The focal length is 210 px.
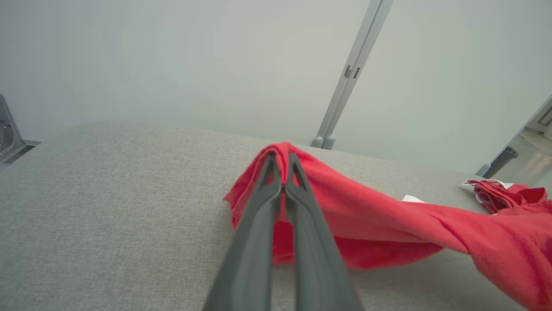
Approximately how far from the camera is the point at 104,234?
0.641 ft

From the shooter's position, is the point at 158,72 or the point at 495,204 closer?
the point at 495,204

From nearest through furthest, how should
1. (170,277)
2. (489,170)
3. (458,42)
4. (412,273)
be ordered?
1. (170,277)
2. (412,273)
3. (458,42)
4. (489,170)

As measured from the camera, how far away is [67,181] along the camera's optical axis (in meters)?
0.235

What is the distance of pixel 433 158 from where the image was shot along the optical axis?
0.913 metres

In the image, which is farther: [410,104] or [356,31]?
[410,104]

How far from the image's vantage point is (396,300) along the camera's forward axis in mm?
208

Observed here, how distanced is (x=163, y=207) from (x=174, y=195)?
0.019 metres

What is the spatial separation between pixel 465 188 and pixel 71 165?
706 mm

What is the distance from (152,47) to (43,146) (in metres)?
0.351

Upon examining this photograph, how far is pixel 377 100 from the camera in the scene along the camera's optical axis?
715 mm

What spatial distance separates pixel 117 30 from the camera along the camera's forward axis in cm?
49.0

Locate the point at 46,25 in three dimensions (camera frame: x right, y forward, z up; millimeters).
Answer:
(-535, 456, 290)

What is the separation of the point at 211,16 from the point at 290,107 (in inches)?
12.71

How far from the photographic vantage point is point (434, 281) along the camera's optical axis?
23.5 cm

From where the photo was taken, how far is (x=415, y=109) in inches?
29.71

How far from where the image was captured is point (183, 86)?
588 millimetres

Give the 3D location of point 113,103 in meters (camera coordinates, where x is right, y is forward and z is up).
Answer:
(-0.454, 0.582, 0.129)

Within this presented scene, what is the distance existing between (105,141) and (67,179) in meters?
0.085

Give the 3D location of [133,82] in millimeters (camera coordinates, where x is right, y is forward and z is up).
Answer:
(-380, 561, 180)

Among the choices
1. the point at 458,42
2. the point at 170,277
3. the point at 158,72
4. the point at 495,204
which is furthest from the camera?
the point at 458,42

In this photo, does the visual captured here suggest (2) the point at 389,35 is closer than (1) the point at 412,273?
No

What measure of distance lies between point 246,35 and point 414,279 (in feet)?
1.927
